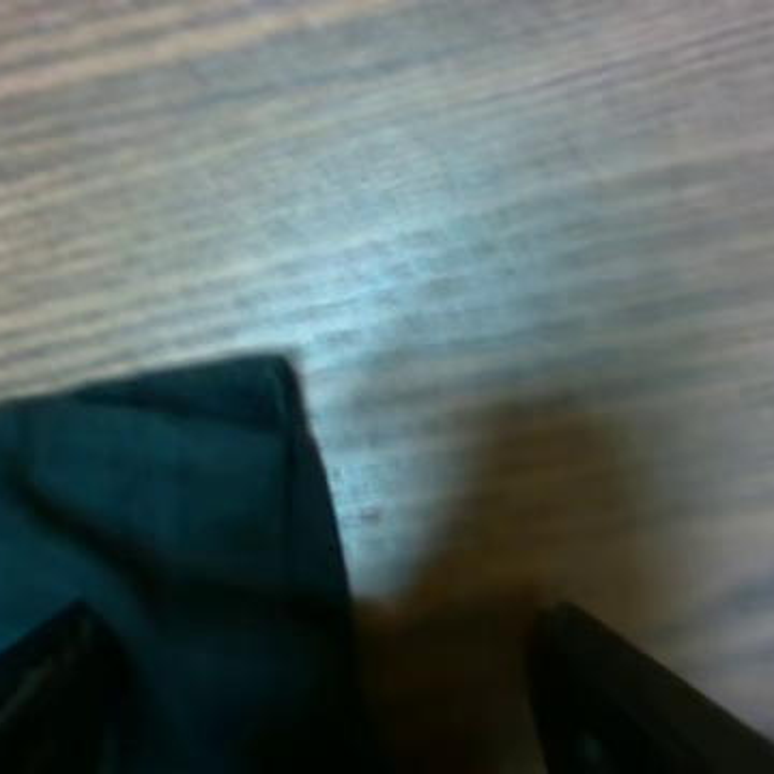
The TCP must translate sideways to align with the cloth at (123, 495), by 0.030 meters left.
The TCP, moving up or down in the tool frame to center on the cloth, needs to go 0.011 meters up.
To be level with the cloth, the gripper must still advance 0.018 meters.
